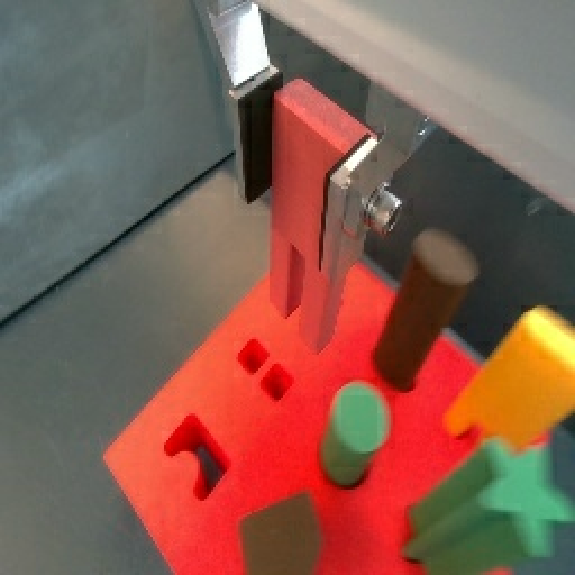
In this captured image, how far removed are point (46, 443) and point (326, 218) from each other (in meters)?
0.288

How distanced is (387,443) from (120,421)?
0.219 metres

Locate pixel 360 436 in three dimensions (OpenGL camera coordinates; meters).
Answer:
(0.045, -0.064, -0.200)

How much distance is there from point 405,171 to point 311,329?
0.720 ft

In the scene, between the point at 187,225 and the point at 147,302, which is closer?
the point at 147,302

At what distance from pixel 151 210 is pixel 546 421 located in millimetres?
387

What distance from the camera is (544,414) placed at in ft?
0.639

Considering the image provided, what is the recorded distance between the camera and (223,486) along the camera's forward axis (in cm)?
23.1

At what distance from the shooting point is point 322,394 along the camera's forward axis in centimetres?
26.5

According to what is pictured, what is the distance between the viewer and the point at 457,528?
0.537ft

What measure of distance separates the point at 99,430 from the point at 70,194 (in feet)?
0.618

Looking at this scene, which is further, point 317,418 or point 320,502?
point 317,418

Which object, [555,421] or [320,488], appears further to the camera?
[320,488]

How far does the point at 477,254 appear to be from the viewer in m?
0.320

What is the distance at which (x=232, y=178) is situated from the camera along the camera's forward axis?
447 mm

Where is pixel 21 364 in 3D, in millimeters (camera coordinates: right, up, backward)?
(-236, -53, -315)

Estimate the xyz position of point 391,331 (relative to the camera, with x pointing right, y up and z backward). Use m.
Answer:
(0.077, -0.023, -0.242)

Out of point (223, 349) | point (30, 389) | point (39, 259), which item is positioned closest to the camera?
point (223, 349)

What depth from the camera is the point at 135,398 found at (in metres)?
0.307

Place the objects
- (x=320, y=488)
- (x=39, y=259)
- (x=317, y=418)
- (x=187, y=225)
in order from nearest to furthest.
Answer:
1. (x=320, y=488)
2. (x=317, y=418)
3. (x=39, y=259)
4. (x=187, y=225)

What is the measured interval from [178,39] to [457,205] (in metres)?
0.352

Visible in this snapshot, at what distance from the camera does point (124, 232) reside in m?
0.391

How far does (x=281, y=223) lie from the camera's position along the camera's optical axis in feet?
0.536
